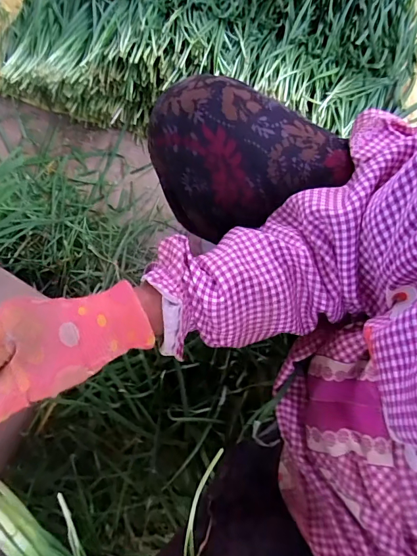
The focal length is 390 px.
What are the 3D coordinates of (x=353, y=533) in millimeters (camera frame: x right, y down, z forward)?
(112, 195, 348)

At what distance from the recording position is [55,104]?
2.464 feet

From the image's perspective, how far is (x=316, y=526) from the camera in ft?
1.233

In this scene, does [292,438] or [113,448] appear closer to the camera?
[292,438]

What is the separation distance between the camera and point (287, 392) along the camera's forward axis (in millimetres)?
399

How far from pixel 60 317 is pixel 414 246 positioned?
8.66 inches

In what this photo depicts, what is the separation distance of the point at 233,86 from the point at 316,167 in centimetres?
10.4

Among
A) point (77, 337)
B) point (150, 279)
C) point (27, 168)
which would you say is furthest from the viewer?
point (27, 168)

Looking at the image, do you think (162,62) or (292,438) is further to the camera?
(162,62)

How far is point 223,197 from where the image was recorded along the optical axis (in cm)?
35.9

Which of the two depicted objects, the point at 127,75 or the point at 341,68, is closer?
the point at 127,75

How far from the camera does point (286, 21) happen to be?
673 millimetres

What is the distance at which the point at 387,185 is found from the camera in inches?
11.23

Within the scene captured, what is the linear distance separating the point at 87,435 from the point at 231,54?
0.659 meters

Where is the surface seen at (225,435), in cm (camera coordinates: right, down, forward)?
(2.5, 23.9, 66.4)

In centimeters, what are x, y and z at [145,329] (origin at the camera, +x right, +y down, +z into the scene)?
(-4.4, 3.3, 27.7)

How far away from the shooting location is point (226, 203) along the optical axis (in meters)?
0.363

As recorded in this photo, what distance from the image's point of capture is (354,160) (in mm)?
357

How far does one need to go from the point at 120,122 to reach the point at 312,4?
426mm

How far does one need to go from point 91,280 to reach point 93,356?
411 mm

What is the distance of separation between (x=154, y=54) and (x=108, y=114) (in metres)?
0.165

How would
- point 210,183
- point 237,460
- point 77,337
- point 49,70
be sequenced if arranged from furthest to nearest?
point 49,70 > point 237,460 > point 210,183 > point 77,337

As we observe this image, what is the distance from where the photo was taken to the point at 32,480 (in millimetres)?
655
